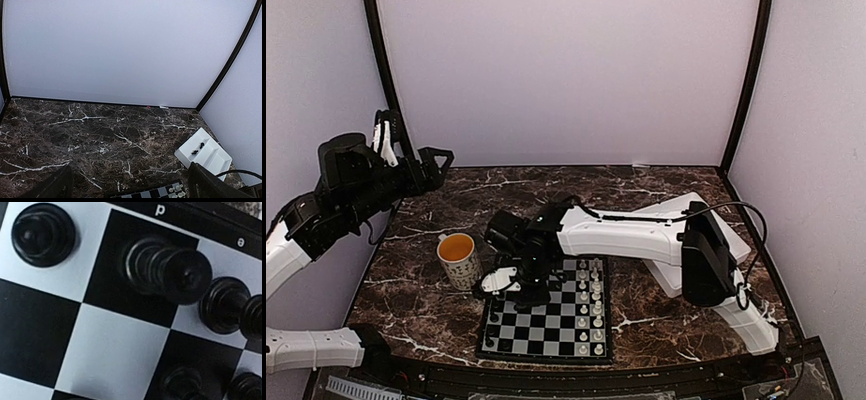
the surface at (130,211) z-depth = 105 millimetres.
sensor-to-surface at (215,330) distance = 113 millimetres.
the surface at (76,208)-the surface at (190,276) closer to camera = The surface at (190,276).
depth at the surface at (239,267) = 116 millimetres.
